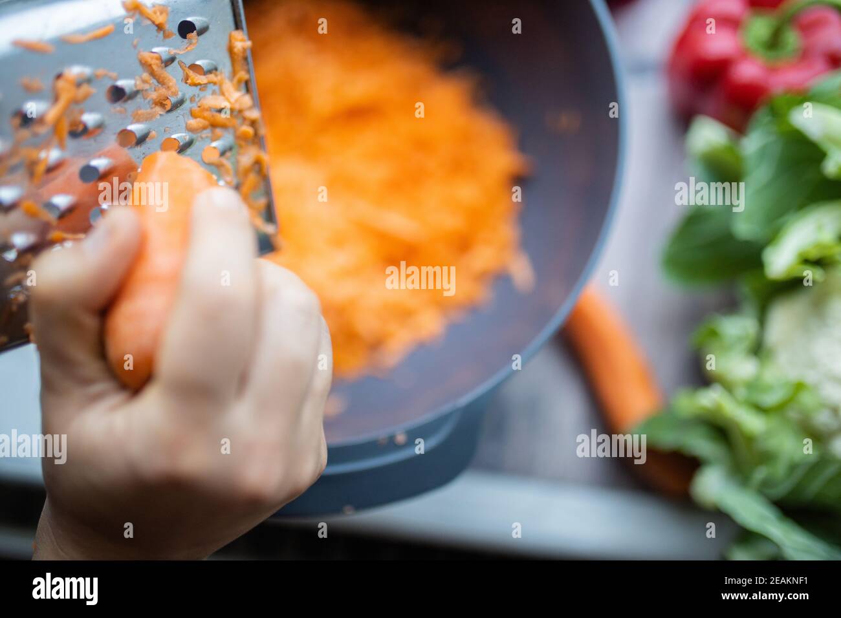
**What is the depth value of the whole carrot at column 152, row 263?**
Relative to the camera, the whole carrot at column 152, row 263 sits at a depth of 35 centimeters.

